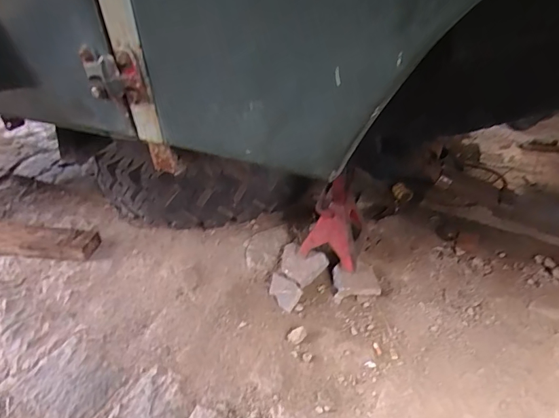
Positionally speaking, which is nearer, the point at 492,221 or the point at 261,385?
the point at 261,385

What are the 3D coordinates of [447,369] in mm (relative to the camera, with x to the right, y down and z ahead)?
(355, 340, 895)

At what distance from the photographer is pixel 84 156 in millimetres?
848

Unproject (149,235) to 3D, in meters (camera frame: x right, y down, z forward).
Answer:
(-0.411, 0.083, 1.341)

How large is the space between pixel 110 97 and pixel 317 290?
727 millimetres

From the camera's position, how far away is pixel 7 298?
1.130m

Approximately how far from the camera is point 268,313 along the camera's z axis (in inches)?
43.10

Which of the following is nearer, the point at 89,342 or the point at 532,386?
the point at 532,386

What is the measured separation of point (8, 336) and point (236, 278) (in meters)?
0.568

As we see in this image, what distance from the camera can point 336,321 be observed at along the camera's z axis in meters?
1.036

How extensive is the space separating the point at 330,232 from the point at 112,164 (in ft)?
2.143

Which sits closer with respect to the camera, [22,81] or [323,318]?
[22,81]

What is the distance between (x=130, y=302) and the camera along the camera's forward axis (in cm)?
113.0

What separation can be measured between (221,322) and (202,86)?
0.666 meters

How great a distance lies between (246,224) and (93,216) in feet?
1.695

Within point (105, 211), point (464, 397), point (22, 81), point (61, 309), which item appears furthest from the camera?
point (105, 211)

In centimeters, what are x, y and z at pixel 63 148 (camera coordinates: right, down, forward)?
(-43.1, -12.1, 84.5)

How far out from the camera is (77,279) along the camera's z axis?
3.831ft

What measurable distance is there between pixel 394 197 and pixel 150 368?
0.868m

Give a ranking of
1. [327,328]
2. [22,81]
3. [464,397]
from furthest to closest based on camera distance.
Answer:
[327,328] > [464,397] > [22,81]

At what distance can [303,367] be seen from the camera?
36.61 inches

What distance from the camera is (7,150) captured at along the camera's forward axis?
1733 millimetres

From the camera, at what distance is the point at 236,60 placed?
46.9 centimetres
